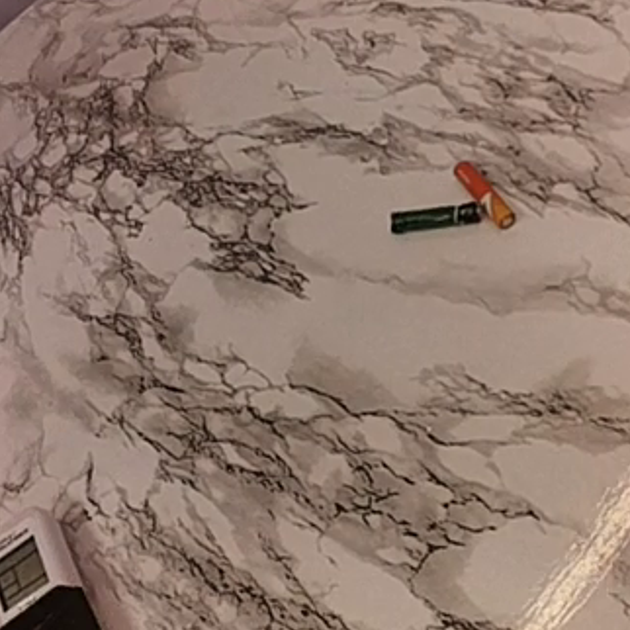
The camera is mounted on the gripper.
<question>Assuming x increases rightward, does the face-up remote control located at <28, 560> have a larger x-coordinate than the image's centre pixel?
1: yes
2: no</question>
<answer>2: no</answer>
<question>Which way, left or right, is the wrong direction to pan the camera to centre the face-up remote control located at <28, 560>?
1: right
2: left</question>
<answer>1: right</answer>
